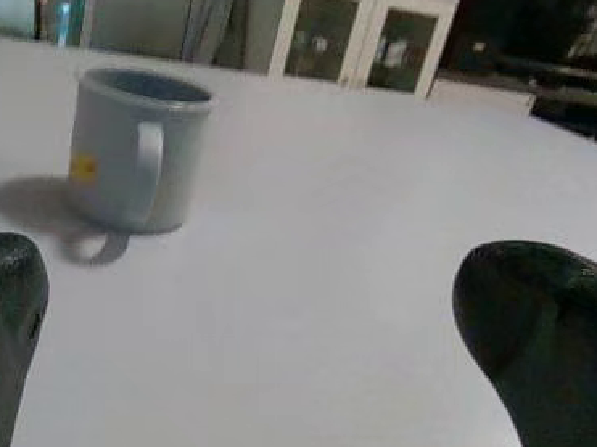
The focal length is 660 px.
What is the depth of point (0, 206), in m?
0.373
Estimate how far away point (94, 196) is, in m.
0.365
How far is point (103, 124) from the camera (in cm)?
34.6
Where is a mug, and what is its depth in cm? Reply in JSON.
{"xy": [137, 147], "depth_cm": 34.2}
